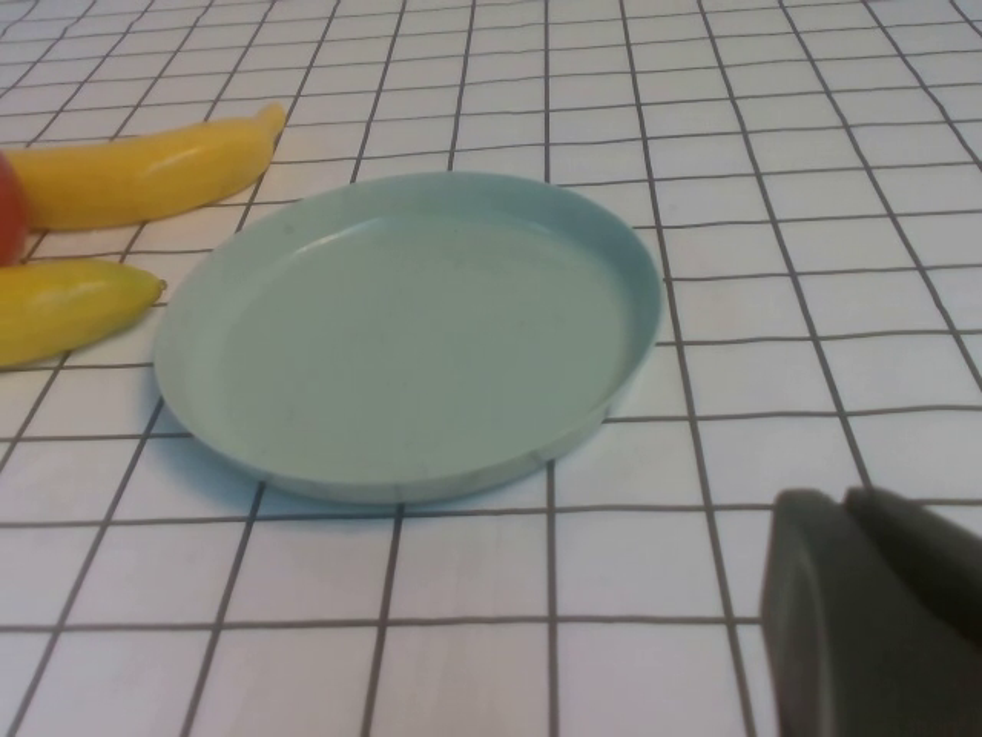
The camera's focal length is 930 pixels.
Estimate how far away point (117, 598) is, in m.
0.288
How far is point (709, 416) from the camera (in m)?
0.324
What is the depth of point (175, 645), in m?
0.273
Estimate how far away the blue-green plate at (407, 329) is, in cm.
34.3
